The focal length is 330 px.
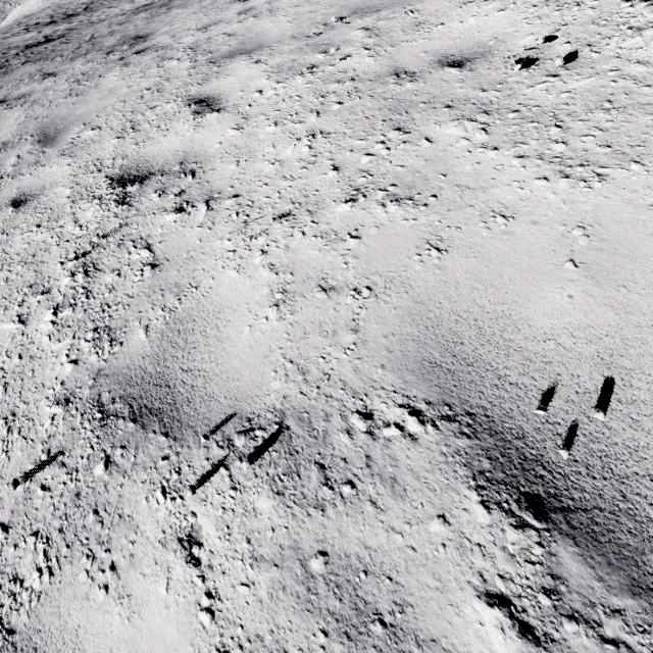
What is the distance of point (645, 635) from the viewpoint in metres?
0.87

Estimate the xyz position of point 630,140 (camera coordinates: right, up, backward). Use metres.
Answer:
(1.58, 0.97, -1.70)

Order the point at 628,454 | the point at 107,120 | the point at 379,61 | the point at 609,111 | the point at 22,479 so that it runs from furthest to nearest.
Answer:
the point at 107,120
the point at 379,61
the point at 609,111
the point at 22,479
the point at 628,454

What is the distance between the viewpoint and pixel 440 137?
2.05 metres

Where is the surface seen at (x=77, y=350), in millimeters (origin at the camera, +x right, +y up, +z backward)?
(-1511, -145, -1978)

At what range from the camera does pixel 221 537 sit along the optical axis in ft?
4.12

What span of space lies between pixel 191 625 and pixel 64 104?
6.55m

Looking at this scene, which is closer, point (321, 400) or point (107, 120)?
point (321, 400)

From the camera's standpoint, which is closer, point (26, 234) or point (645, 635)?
point (645, 635)

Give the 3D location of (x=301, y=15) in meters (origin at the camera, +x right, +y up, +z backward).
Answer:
(-0.30, 3.73, -3.92)

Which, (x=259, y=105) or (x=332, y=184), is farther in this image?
(x=259, y=105)

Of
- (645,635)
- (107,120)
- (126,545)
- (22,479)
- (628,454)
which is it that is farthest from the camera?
(107,120)

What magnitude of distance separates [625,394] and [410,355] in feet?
2.46

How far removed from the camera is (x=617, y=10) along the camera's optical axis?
7.03 ft

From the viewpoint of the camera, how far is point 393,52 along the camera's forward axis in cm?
271

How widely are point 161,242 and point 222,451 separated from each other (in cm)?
158

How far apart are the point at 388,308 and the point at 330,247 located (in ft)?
1.75

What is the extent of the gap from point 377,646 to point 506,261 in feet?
5.04

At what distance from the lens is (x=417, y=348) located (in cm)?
141

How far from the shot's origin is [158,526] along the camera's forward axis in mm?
1339

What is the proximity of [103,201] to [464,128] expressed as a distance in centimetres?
287

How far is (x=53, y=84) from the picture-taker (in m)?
5.75

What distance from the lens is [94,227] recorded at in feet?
8.59
